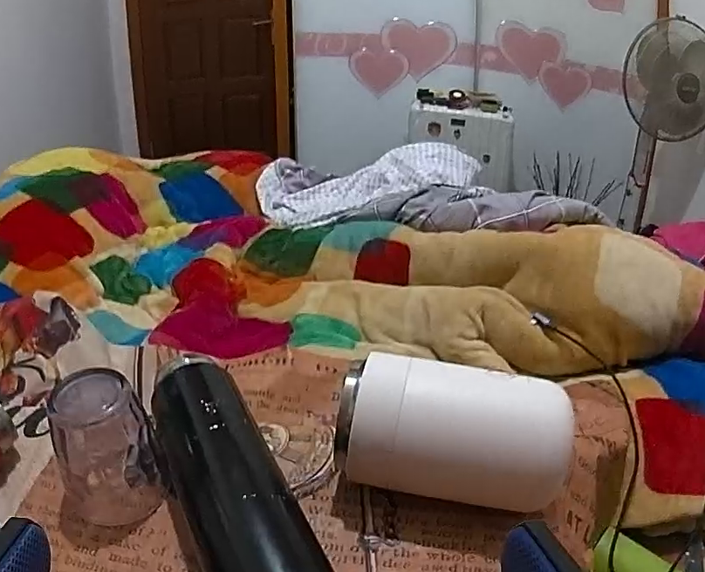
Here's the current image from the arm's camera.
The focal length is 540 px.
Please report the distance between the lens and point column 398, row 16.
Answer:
190.2 centimetres or so.
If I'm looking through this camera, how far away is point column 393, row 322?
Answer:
The depth is 66.8 centimetres.
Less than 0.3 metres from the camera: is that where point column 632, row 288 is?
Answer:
No
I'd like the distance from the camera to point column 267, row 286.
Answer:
It's about 75.4 centimetres away.
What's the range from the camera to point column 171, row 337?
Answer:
About 60.3 centimetres.
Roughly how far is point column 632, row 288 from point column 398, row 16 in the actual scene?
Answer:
About 166.7 centimetres, straight-line.
